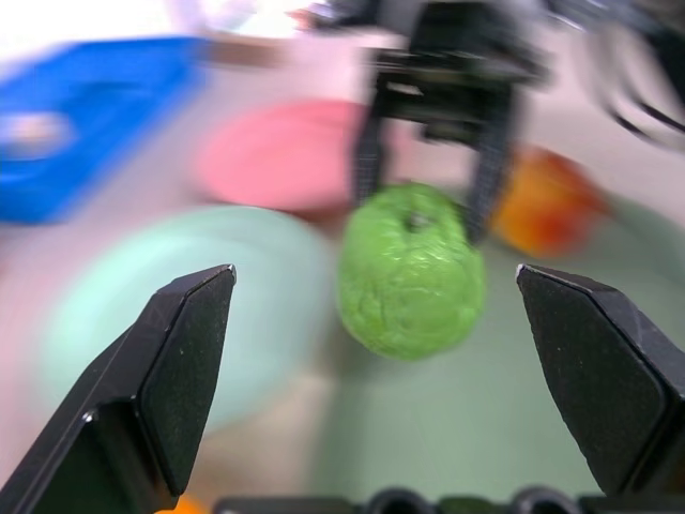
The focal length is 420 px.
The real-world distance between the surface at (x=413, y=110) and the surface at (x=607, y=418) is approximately 164 millimetres.
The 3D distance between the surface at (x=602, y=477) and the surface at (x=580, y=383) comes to 16 millimetres.
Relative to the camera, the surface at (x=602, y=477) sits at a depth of 72 millimetres.
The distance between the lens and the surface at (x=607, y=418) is 71 millimetres.
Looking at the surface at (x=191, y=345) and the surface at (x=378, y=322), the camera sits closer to the surface at (x=191, y=345).
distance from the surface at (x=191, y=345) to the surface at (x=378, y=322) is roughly 101 millimetres
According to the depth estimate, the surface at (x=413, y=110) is 202 millimetres from the camera.
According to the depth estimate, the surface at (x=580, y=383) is 79 millimetres from the camera.
